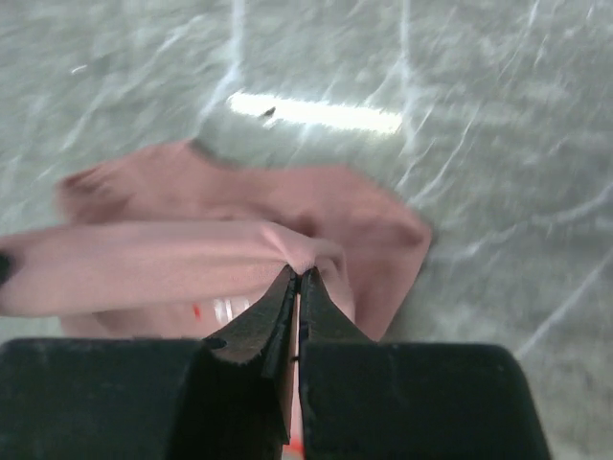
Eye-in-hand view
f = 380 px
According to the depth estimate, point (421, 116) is 22 cm from the camera.
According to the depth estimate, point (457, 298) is 23 cm from the camera.
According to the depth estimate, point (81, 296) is 20 cm from the camera.
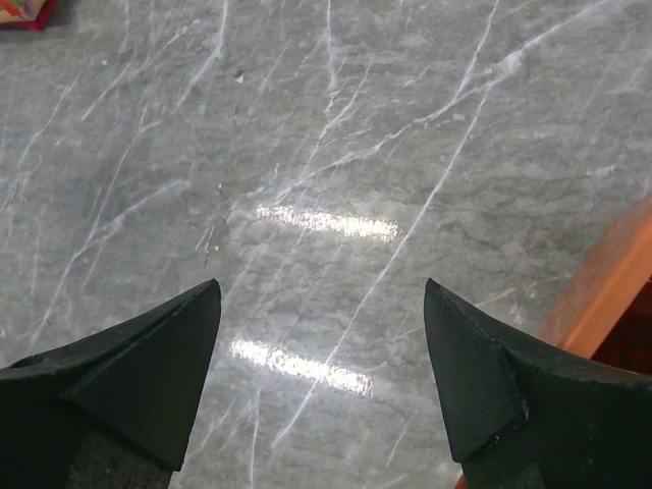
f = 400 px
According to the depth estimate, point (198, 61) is 39 cm from the camera.
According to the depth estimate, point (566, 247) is 27 cm from the camera.
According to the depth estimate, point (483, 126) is 30 cm from the camera.
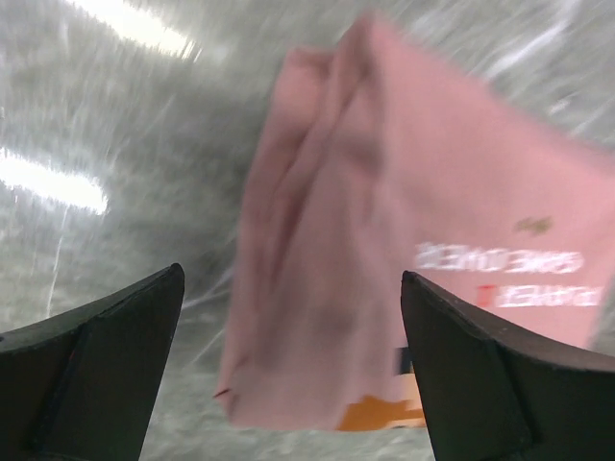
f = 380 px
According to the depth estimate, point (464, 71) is 20 cm from the camera.
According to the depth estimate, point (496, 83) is 21 cm from the camera.
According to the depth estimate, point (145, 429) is 12 cm from the camera.
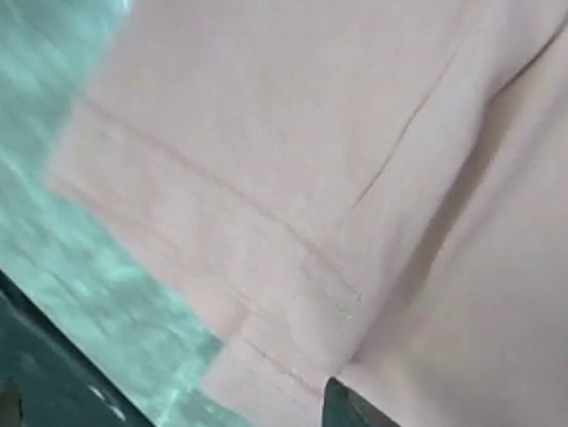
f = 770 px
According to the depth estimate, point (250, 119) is 24 cm from the camera.
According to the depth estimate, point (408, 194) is 23 cm from the camera.
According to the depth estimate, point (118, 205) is 26 cm from the camera.
